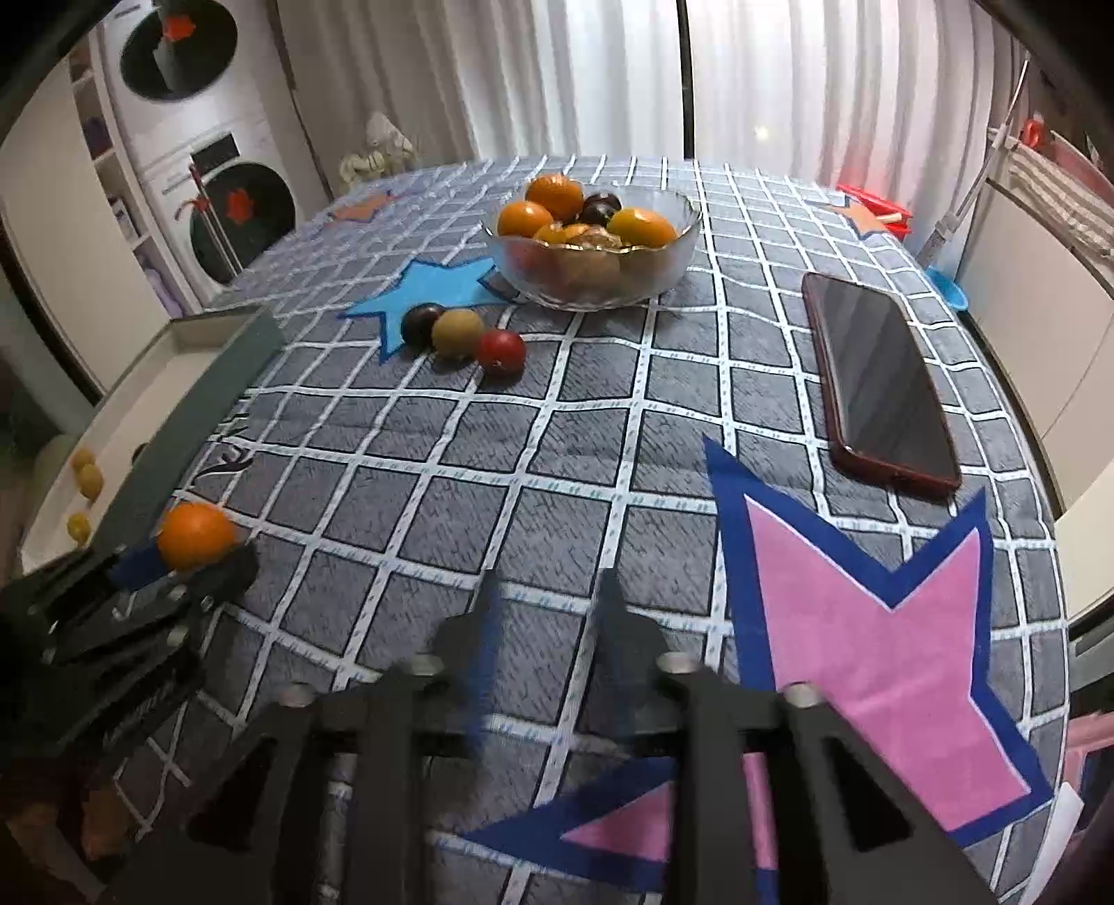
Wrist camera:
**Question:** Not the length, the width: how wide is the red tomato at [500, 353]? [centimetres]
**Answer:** Approx. 2.3 cm.

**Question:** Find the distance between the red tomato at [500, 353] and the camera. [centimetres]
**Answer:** Approx. 18.8 cm.

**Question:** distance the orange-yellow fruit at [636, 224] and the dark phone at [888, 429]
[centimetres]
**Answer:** Approx. 15.6 cm.

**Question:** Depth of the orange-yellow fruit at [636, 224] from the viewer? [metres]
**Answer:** Approx. 0.184 m.

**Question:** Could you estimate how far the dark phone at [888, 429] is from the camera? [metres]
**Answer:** Approx. 0.147 m.

